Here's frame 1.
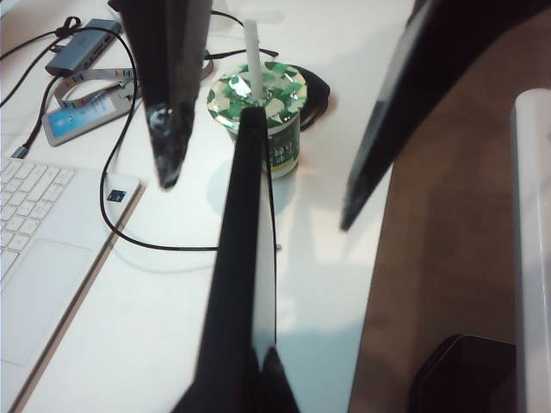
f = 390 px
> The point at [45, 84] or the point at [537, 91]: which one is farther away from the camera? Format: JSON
{"estimate": "point at [45, 84]"}
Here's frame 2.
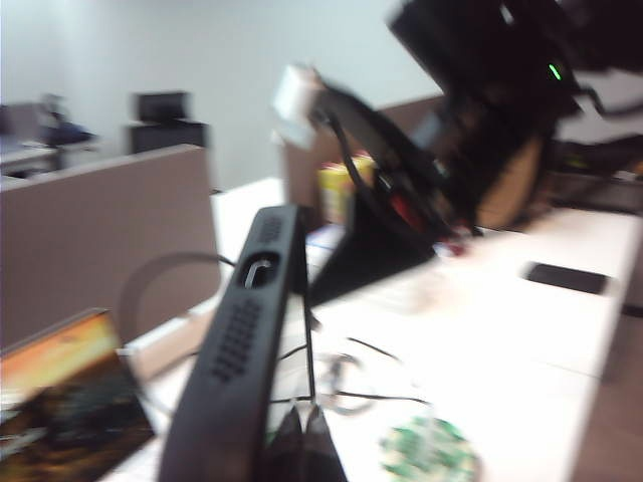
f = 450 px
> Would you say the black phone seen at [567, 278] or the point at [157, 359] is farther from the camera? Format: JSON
{"estimate": "black phone seen at [567, 278]"}
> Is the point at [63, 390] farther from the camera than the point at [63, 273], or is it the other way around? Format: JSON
{"estimate": "point at [63, 273]"}
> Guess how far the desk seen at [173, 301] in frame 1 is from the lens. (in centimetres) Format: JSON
{"estimate_cm": 35.4}
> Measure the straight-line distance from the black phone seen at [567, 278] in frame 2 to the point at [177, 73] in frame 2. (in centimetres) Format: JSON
{"estimate_cm": 321.5}
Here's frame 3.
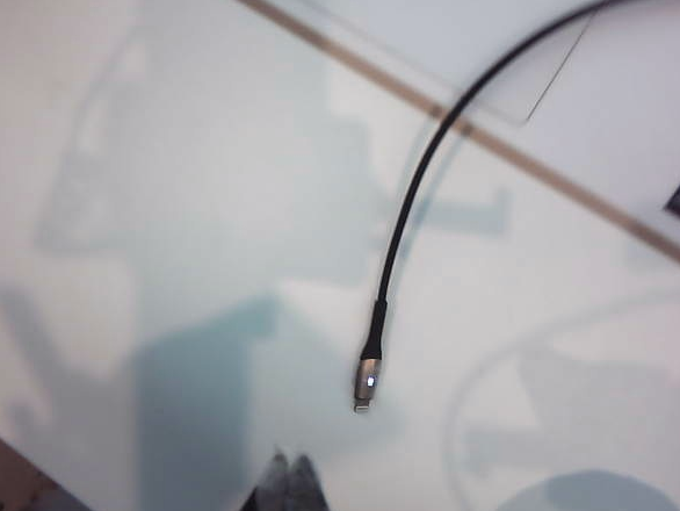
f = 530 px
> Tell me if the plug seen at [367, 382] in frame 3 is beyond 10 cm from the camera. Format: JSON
{"estimate": true}
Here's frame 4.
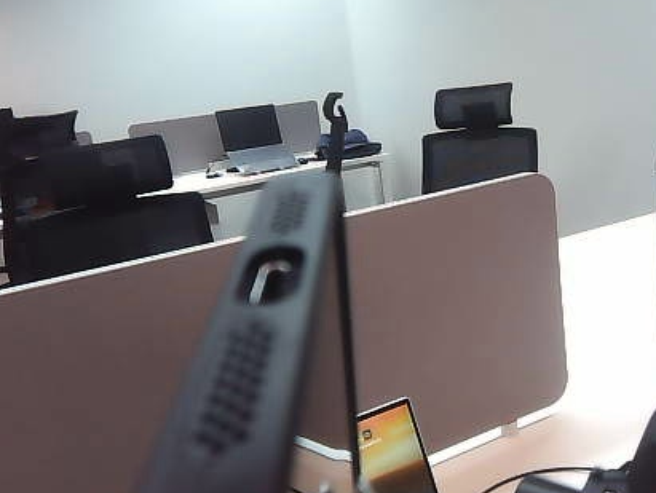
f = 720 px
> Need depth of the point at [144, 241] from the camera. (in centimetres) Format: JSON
{"estimate_cm": 206.3}
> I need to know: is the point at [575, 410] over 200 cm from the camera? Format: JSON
{"estimate": false}
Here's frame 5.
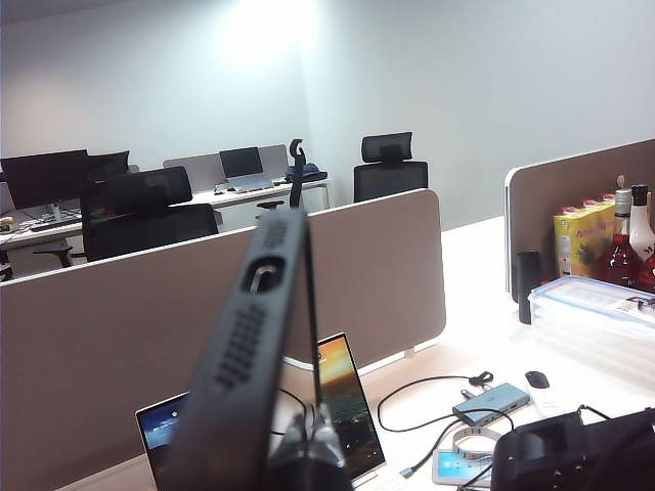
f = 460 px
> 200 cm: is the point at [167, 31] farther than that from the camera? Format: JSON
{"estimate": true}
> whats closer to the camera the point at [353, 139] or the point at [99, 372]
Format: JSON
{"estimate": "point at [99, 372]"}
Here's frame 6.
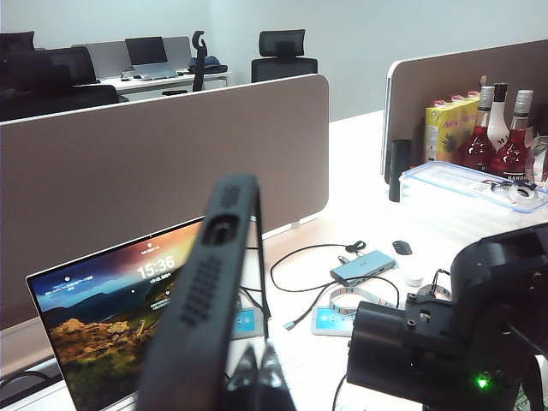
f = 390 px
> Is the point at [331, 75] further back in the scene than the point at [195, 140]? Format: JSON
{"estimate": true}
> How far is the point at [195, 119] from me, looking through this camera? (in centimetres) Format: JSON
{"estimate_cm": 69.3}
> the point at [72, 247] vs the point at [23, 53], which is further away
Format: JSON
{"estimate": "point at [23, 53]"}
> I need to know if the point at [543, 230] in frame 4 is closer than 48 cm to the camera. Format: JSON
{"estimate": false}
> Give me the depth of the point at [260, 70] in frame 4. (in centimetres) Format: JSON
{"estimate_cm": 511.0}
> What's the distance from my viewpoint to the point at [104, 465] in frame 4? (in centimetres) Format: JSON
{"estimate_cm": 75.1}
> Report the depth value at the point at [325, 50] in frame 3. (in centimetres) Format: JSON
{"estimate_cm": 21.5}
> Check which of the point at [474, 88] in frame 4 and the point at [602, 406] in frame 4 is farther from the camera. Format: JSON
{"estimate": "point at [474, 88] in frame 4"}
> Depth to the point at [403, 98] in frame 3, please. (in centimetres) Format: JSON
{"estimate_cm": 21.2}
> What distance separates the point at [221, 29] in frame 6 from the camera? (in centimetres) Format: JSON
{"estimate_cm": 455.2}
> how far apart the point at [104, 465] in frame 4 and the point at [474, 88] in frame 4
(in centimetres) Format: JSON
{"estimate_cm": 223.5}
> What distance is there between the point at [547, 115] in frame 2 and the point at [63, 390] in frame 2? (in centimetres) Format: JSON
{"estimate_cm": 59.0}
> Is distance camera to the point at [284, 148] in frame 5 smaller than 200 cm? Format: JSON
{"estimate": false}
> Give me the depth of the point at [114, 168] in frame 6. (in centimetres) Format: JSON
{"estimate_cm": 64.1}
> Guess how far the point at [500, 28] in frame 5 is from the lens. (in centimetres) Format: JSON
{"estimate_cm": 265.8}
